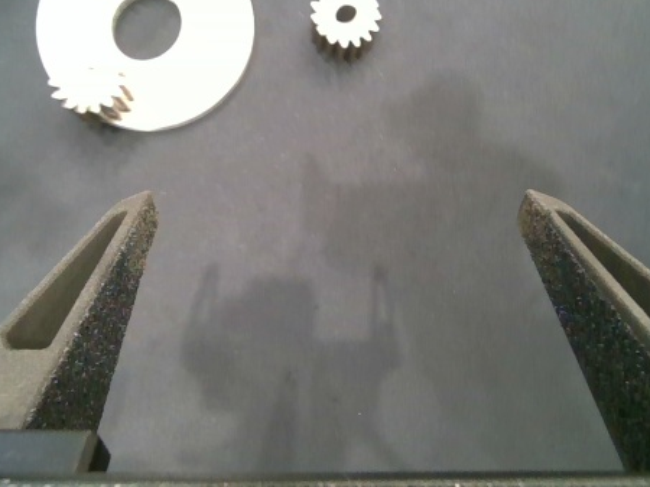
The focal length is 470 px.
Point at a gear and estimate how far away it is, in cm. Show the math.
Position in the image: (347, 15)
Endpoints: (313, 3), (373, 33)
Size in pixels = sqrt((373 - 313)**2 + (33 - 3)**2) = 67 px
Physical size ~ 4.2 cm
Depth = focal length * physical size / size in pixels = 470 * 4.2 / 67 = 29.5 cm
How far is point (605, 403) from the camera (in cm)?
8.9
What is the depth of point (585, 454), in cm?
29.0
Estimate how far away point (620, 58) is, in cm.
31.5
